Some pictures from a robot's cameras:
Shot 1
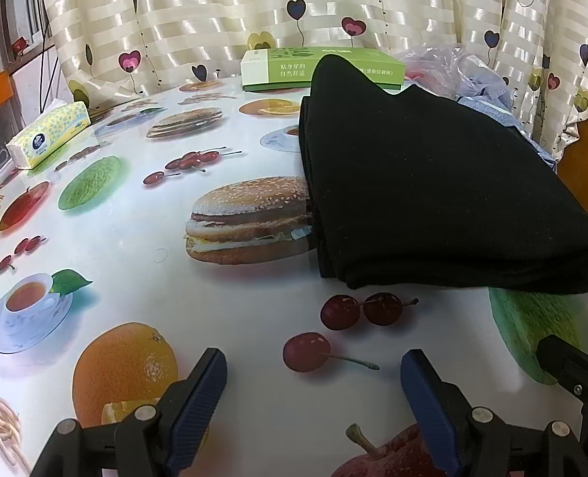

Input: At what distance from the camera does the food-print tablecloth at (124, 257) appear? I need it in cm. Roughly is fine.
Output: Around 16 cm.
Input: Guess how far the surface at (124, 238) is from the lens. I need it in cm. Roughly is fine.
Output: The camera is 18 cm from the surface at (124, 238).
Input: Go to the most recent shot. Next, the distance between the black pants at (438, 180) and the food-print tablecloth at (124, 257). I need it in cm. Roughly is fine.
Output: ~18 cm
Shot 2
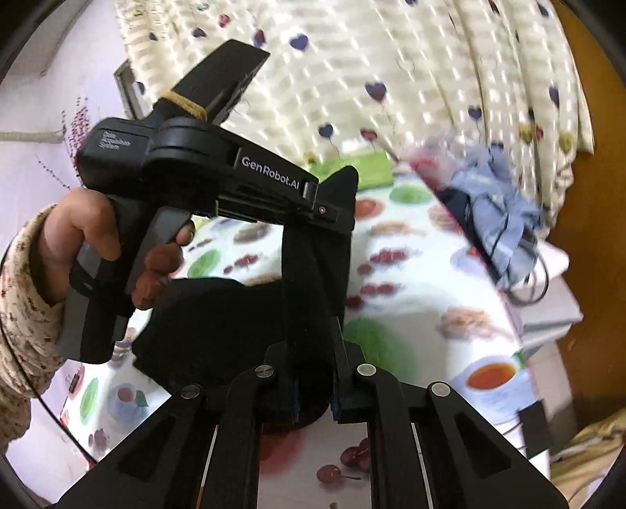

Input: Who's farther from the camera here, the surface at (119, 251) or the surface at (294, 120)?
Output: That would be the surface at (294, 120).
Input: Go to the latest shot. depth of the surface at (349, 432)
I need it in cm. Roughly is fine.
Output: Somewhere near 16 cm.
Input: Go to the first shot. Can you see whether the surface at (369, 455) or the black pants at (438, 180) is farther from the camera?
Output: The more distant is the black pants at (438, 180).
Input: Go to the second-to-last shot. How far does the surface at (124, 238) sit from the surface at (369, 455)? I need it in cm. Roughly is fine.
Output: Roughly 19 cm in a straight line.
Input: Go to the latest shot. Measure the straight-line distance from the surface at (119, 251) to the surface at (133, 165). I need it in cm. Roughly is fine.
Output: Around 5 cm, point to point.
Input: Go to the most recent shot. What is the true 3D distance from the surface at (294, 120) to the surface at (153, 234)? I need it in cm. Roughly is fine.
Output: approx 60 cm
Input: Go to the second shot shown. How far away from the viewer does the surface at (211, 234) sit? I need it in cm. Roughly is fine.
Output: 57 cm or so.
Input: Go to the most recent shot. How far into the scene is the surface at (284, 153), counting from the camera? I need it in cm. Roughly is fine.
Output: Approximately 64 cm.
